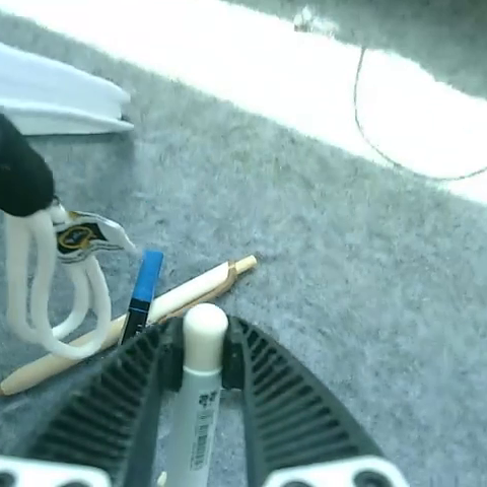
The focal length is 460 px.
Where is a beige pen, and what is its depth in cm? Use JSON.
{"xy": [186, 294], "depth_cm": 22.9}
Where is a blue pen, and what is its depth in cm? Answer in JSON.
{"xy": [145, 289], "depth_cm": 22.2}
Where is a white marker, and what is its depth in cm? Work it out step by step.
Location: (193, 416)
Edges: (177, 394), (219, 399)
Size in the image = √((219 − 177)² + (399 − 394)²) = 42 px
Physical size ≈ 1.2 cm
Distance = focal length × physical size ÷ size in the image = 460 × 1.2 ÷ 42 = 13.1 cm
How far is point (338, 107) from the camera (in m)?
0.268
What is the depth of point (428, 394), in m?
0.219
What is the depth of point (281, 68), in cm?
27.7
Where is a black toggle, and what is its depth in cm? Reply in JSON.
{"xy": [3, 167], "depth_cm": 13.6}
